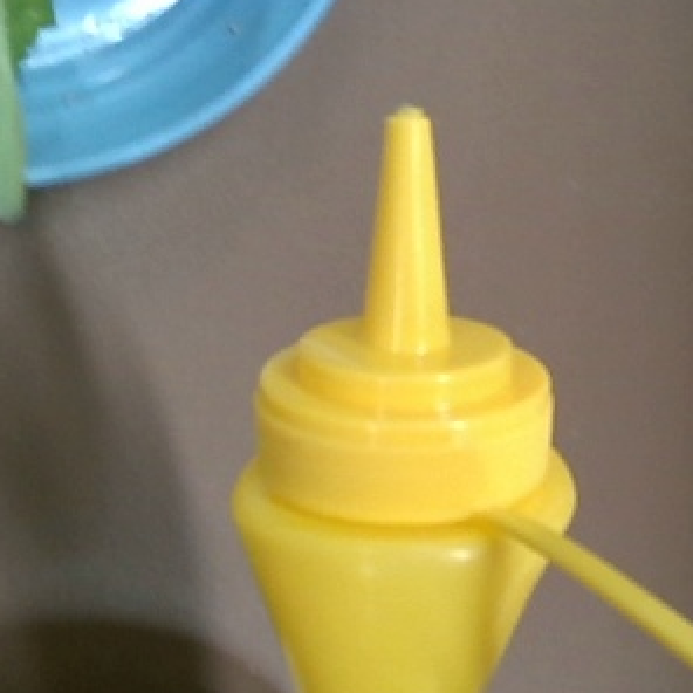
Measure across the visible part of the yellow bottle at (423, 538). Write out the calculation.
Actual size ~ 3.9 cm
Endpoints: (245, 474), (538, 580)
Apparent size = sqrt((538 - 245)**2 + (580 - 474)**2) = 312 px
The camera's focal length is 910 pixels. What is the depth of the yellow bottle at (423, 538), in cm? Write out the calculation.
Distance from the camera = focal length * actual size / apparent size = 910 * 3.9 / 312 = 11.4 cm
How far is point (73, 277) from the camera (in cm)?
22.8
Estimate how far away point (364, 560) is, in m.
0.104
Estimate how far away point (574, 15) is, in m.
0.300
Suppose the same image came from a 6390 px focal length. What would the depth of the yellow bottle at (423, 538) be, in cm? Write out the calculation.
Distance from the camera = focal length * actual size / apparent size = 6390 * 3.9 / 312 = 79.9 cm
